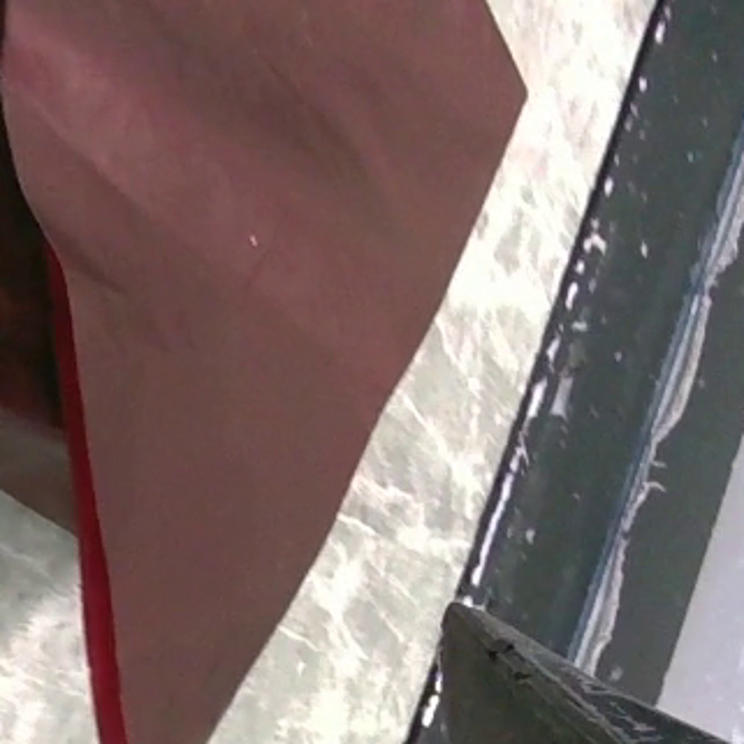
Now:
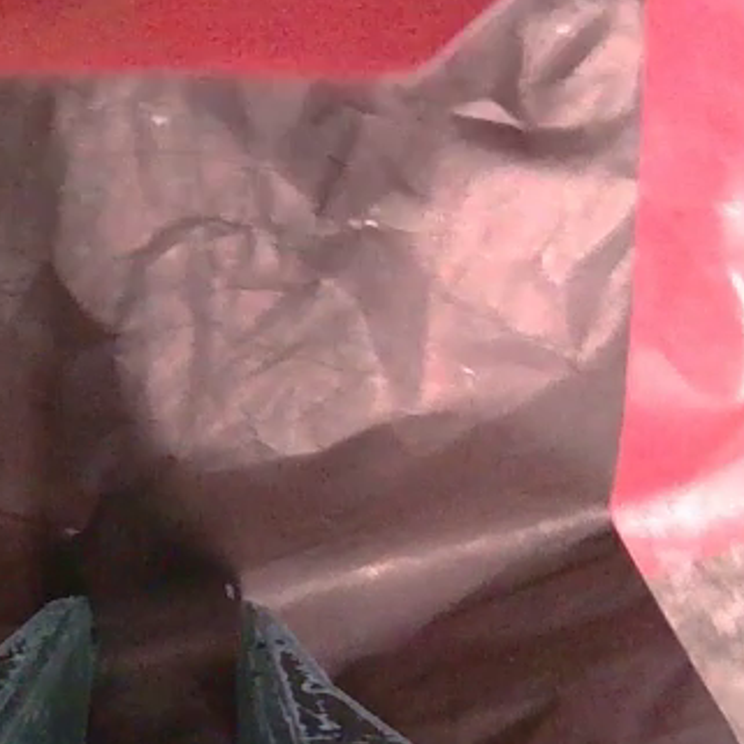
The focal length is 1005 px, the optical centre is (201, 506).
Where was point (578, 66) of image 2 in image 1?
out of view
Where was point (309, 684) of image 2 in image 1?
on the gripper
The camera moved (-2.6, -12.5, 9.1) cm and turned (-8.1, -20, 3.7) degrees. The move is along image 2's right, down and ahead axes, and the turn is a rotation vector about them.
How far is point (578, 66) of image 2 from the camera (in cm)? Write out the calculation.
Match in image 1: out of view, so can't triangulate
Depth ≈ 14.1 cm
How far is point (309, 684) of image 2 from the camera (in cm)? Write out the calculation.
Match in image 1: it moves with the camera, so can't triangulate
Depth ≈ 10.8 cm
